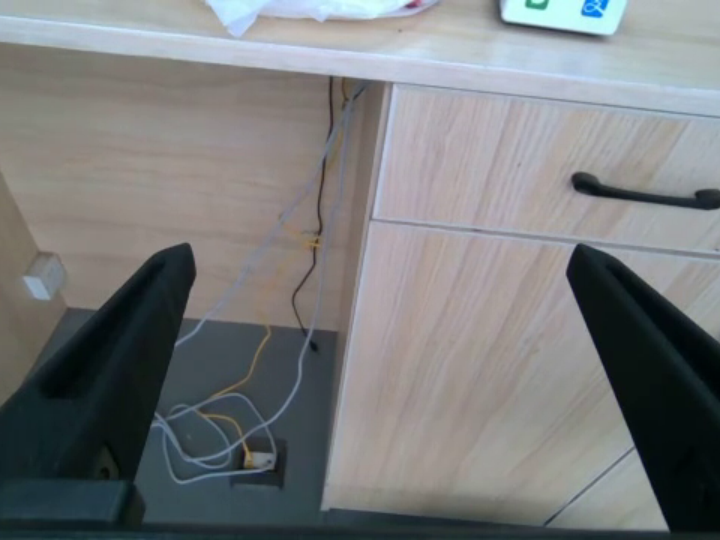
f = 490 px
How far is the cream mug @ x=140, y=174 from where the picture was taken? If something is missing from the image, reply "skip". skip
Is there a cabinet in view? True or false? True.
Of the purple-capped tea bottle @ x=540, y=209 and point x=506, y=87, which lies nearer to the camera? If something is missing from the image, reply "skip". skip
